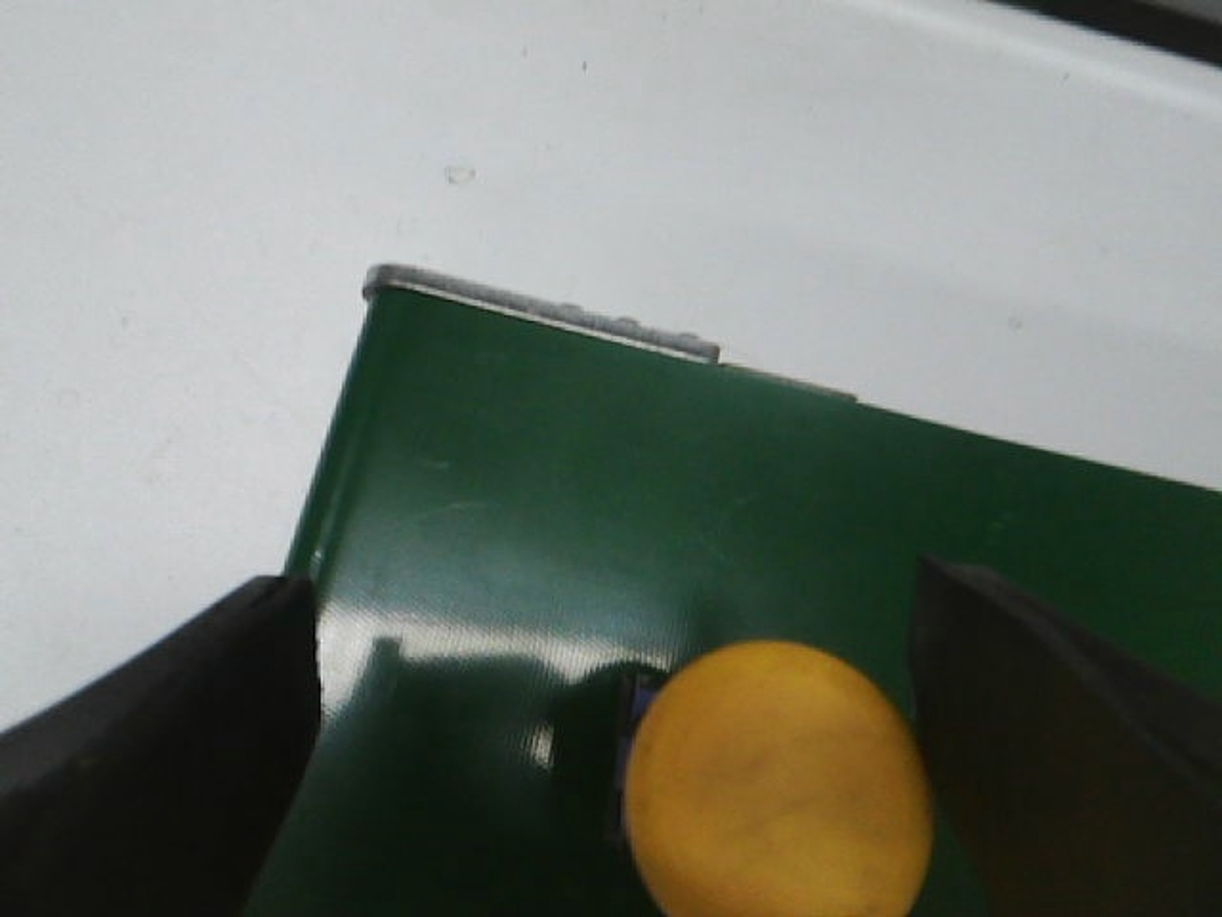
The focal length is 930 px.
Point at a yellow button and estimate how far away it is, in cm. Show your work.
Location: (781, 780)
Endpoints: (623, 778), (927, 778)
Span in the image = 927 - 623 = 304 px
Real span: about 3.4 cm
Distance from the camera = focal length * real span / span in the image = 930 * 3.4 / 304 = 10.4 cm
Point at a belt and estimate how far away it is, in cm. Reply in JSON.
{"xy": [573, 497], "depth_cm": 19.6}
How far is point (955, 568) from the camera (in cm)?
11.0
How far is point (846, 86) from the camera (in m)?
0.316
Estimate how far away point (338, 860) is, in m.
0.173
